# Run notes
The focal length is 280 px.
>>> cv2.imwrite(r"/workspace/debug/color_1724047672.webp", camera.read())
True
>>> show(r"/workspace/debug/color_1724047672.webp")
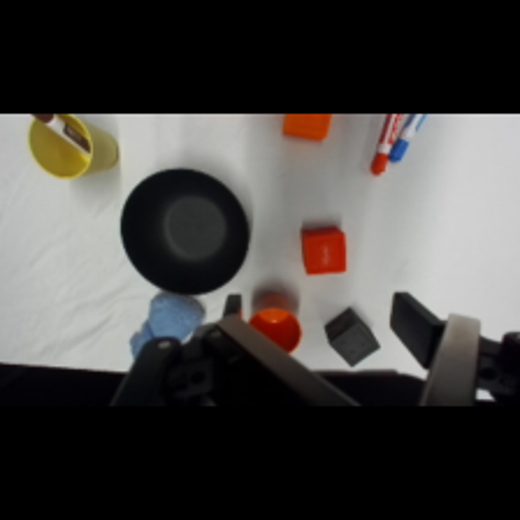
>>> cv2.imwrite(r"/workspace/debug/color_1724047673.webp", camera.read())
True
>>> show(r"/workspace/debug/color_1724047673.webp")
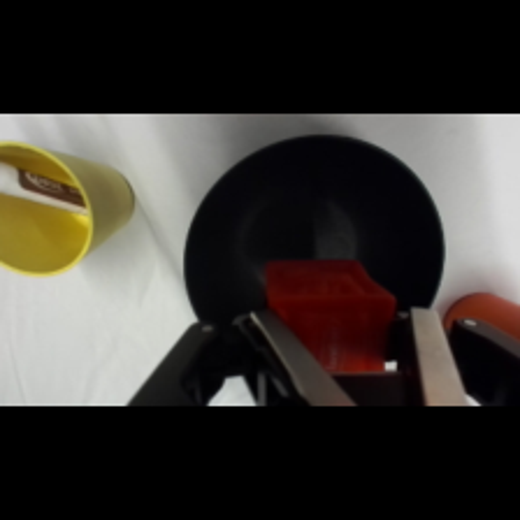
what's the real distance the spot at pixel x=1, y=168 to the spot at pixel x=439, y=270 27.9 cm
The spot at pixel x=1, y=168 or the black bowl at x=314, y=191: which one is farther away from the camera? the black bowl at x=314, y=191
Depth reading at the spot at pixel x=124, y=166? 23.5 cm
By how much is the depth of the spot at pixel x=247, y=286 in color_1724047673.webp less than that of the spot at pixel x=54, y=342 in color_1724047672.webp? 25.8 cm
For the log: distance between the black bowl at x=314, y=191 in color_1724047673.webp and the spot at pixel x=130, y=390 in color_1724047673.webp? 27.8 cm
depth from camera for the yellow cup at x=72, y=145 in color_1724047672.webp 36.6 cm
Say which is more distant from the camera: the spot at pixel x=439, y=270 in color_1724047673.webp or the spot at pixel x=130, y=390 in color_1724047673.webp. the spot at pixel x=130, y=390 in color_1724047673.webp
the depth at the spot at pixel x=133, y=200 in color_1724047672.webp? 38.2 cm
